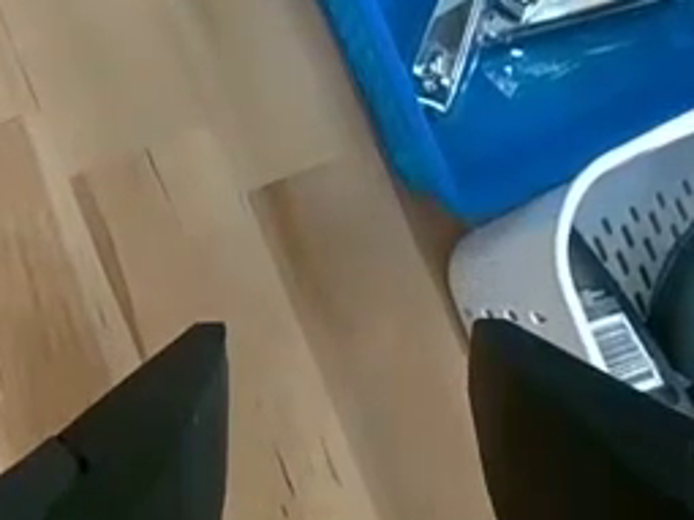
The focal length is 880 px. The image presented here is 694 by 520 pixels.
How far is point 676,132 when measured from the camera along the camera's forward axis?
0.655 feet

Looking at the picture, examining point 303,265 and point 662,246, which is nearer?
point 303,265

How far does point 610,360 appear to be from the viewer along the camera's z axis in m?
0.246

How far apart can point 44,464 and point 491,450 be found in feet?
0.166

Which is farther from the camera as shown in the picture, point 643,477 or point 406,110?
point 406,110

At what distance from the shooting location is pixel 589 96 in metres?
0.286

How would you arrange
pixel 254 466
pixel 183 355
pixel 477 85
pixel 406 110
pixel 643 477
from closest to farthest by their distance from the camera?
pixel 643 477
pixel 183 355
pixel 406 110
pixel 254 466
pixel 477 85

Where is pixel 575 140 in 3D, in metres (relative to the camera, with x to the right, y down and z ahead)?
(0.071, -0.038, 0.281)

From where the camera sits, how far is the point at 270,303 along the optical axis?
0.259m

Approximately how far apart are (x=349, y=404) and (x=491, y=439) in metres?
0.166

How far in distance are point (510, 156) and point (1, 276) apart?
15.5cm

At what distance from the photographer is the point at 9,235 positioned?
0.787 feet

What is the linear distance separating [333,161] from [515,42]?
0.233 feet

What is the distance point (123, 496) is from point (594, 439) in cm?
3.9

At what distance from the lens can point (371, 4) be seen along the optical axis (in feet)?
0.716

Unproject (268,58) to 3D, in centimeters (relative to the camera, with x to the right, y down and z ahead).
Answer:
(-2.4, -6.2, 26.4)

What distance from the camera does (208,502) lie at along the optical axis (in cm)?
9.1

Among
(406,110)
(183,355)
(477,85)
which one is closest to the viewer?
(183,355)

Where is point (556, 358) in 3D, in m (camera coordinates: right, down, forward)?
(0.022, 0.010, 0.095)

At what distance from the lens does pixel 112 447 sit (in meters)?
0.071

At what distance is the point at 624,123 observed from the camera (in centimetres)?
28.7

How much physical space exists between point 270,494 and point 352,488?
0.024m

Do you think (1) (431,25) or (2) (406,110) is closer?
(2) (406,110)
